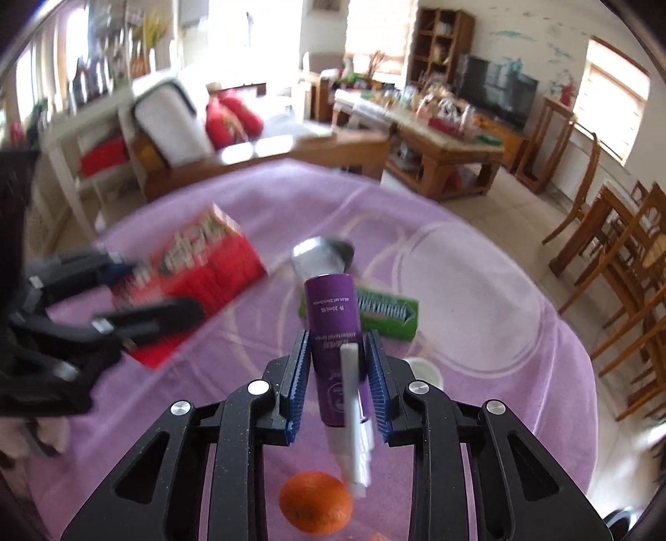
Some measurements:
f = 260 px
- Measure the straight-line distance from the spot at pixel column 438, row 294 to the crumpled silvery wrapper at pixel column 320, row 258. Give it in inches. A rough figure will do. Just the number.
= 4
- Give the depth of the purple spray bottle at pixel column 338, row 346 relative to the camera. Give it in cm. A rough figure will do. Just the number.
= 11
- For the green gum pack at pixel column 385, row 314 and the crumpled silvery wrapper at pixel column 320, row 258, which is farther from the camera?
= crumpled silvery wrapper
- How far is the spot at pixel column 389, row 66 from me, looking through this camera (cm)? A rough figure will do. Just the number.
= 291
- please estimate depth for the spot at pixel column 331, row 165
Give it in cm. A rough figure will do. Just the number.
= 86
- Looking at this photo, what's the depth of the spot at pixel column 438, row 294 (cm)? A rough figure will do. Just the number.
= 21
